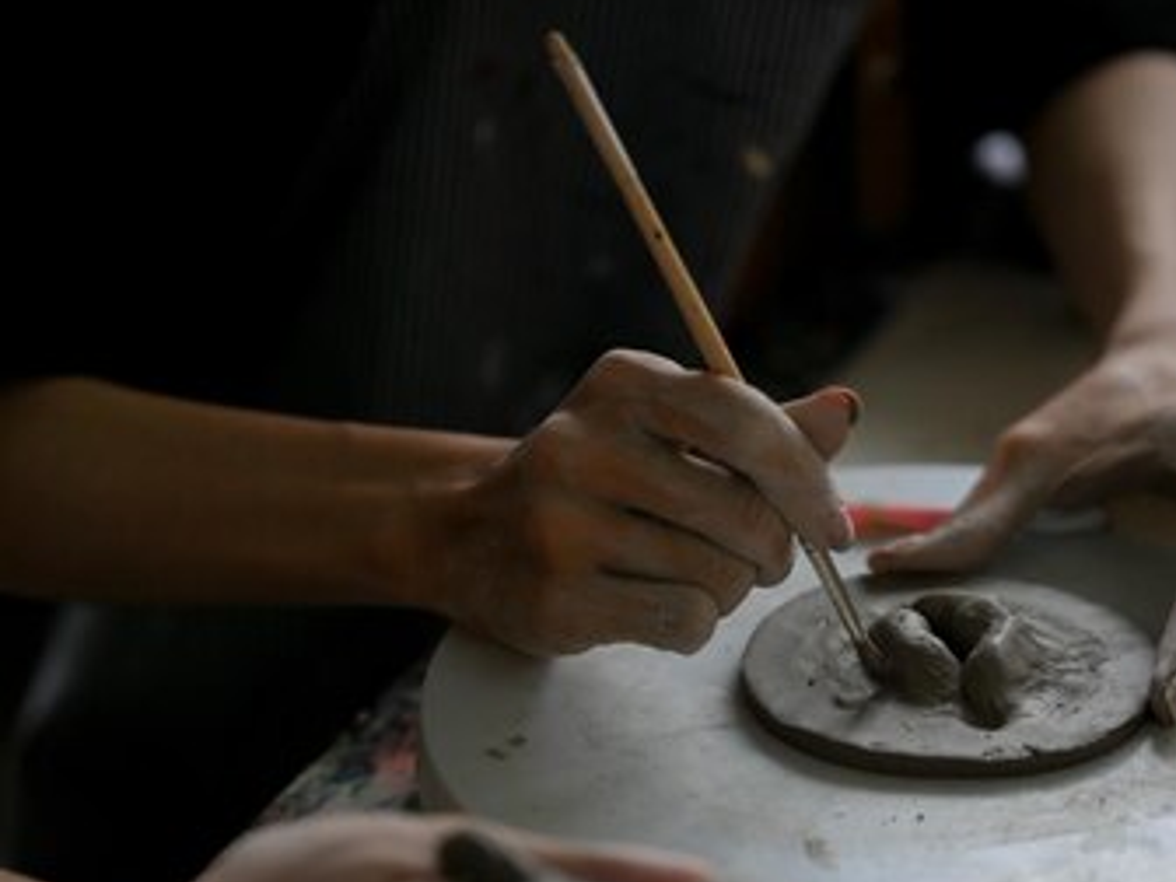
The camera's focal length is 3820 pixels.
Along the viewing direction, how far away is pixel [1013, 666]? Use millimeters. Digits only.
969
Which one's further back, pixel [274, 281] or the wooden sculpting tool at [680, 292]?
pixel [274, 281]
distance from camera to pixel [131, 712]? Use millimeters. Digits only.
1218
Find the distance between pixel [586, 799] and the camera. Use millimeters. Digits only.
943
The wooden sculpting tool at [680, 292] to pixel [1013, 666], how far? Use millimeters. Digits only.
128
Length of the straight line joining pixel [274, 281] and pixel [586, 799]? Use millimeters. Digits only.
298
